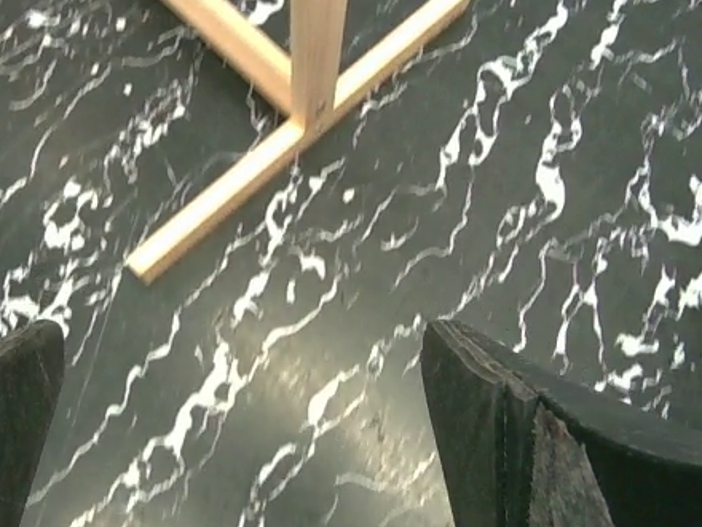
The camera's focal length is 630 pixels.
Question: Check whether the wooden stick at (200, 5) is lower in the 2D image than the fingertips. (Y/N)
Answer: N.

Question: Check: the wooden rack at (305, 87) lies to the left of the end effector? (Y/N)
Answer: N.

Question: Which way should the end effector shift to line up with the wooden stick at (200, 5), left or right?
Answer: left

